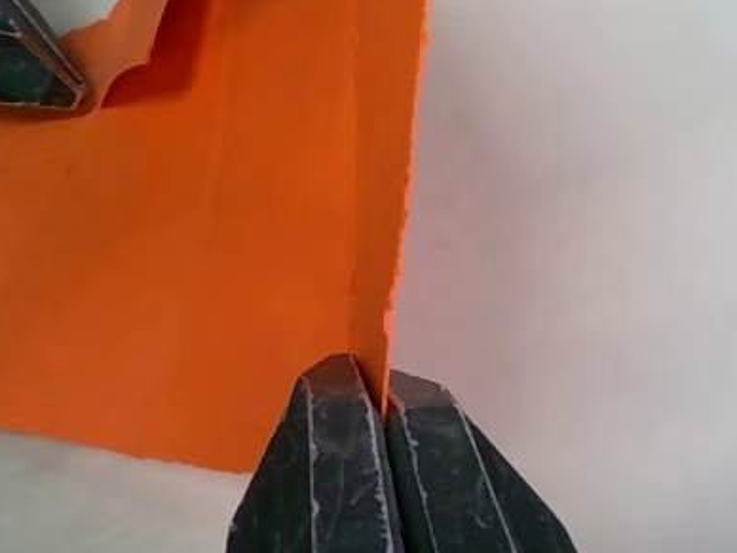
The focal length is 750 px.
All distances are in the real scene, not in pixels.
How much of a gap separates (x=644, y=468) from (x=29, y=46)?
0.153 meters

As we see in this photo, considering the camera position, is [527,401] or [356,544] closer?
[356,544]

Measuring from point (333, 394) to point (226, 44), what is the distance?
118 mm

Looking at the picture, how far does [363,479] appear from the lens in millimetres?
67

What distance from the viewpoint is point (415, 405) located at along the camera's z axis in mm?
80

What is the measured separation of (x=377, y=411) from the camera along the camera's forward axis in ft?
0.261

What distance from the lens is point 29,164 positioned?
0.542ft

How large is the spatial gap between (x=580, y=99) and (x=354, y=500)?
146mm

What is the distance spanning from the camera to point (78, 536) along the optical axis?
13.2cm

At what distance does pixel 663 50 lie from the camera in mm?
195

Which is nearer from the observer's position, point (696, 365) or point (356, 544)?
point (356, 544)

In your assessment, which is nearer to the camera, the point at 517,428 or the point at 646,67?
the point at 517,428

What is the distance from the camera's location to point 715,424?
6.00 inches

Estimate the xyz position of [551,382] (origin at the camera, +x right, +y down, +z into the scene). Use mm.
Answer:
(37, 22, 153)

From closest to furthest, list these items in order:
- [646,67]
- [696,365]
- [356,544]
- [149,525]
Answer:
1. [356,544]
2. [149,525]
3. [696,365]
4. [646,67]

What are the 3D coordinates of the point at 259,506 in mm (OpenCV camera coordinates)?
(-10, 21, 67)

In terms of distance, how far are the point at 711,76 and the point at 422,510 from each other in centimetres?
16.5

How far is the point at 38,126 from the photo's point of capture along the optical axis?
16.9 cm

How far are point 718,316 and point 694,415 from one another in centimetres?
2.4

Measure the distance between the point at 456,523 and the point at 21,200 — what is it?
0.134m

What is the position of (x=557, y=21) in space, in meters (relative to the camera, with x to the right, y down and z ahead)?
(0.048, -0.065, 0.197)

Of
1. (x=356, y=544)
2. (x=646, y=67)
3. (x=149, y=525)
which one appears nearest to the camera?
(x=356, y=544)

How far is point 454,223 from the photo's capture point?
167 millimetres
